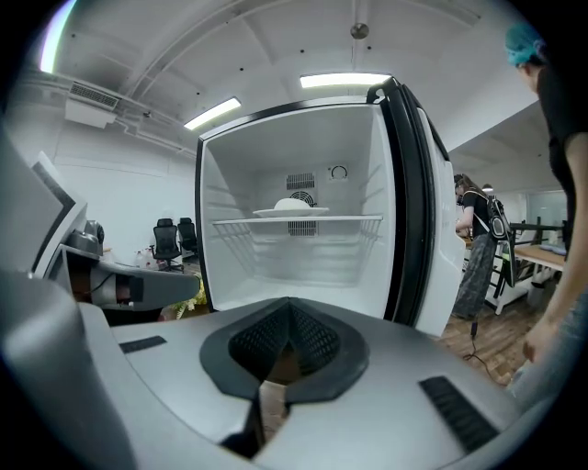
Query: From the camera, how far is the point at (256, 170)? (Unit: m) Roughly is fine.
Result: 0.45
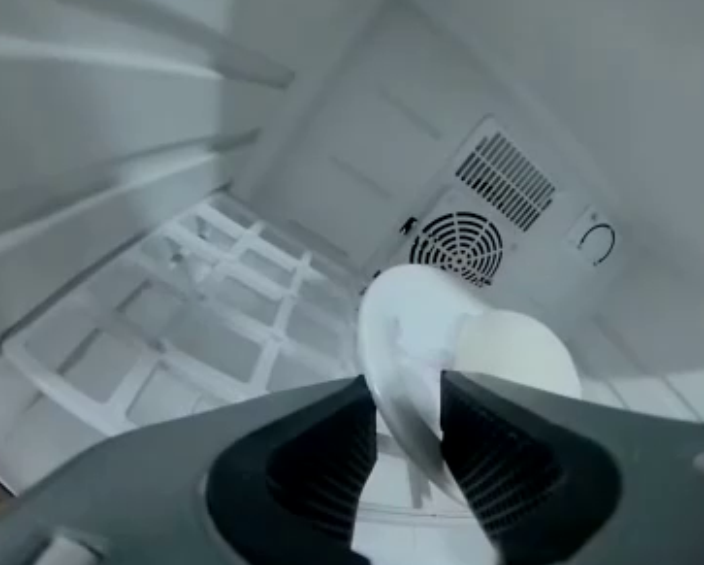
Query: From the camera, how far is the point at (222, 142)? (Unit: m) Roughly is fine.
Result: 0.13
